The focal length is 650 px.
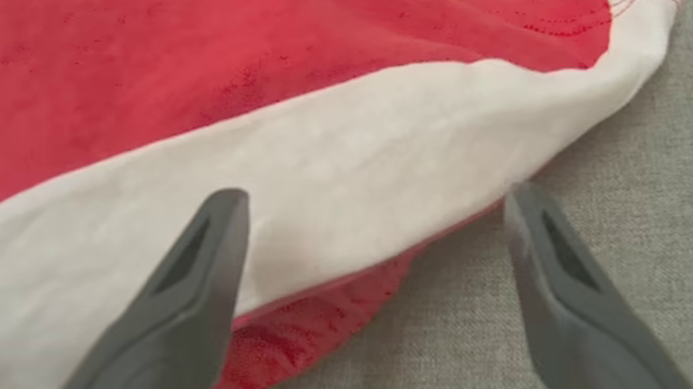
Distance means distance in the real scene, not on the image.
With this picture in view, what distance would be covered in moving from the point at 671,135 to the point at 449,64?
0.221 feet

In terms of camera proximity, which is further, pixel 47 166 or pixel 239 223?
pixel 47 166

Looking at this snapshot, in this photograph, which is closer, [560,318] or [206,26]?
[560,318]

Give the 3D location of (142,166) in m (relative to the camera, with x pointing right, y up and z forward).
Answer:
(-0.039, 0.005, 0.127)

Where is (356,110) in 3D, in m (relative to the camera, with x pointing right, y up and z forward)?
(0.003, 0.018, 0.135)

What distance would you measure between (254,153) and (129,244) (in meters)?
0.029

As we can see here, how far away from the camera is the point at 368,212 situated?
132mm

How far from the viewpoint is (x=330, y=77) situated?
0.141m

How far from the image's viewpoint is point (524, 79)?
0.486ft

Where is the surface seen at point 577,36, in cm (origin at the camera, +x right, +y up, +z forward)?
(6.9, 4.7, 18.6)

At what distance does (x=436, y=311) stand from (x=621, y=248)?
0.046 metres

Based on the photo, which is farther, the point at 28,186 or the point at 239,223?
the point at 28,186

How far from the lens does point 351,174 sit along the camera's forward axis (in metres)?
0.132

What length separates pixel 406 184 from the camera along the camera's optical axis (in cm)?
13.4

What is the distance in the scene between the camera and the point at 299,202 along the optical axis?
12.9 cm

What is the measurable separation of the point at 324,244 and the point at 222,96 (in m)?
0.037

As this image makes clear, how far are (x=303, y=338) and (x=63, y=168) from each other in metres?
0.059

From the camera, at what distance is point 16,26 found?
14.5cm

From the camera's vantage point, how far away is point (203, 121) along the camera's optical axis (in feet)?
0.440

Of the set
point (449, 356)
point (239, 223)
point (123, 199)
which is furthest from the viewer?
point (449, 356)

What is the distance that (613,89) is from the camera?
0.521 feet

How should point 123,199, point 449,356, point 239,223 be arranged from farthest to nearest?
point 449,356, point 123,199, point 239,223

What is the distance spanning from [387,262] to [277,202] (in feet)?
0.085
